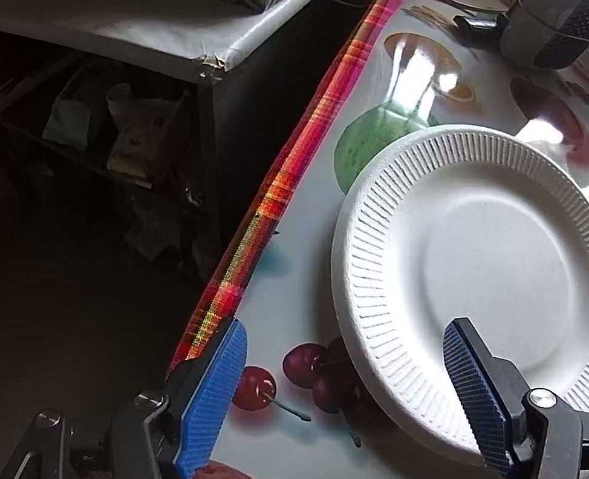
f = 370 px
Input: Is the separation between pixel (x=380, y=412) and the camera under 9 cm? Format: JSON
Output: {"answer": false}
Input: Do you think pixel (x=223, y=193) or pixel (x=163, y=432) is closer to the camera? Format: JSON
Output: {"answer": "pixel (x=163, y=432)"}
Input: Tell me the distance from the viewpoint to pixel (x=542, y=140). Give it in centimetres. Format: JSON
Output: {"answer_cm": 22.7}
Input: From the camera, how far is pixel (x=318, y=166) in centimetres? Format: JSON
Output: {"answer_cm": 18.4}
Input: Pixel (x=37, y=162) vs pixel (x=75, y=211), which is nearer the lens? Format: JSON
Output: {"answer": "pixel (x=37, y=162)"}
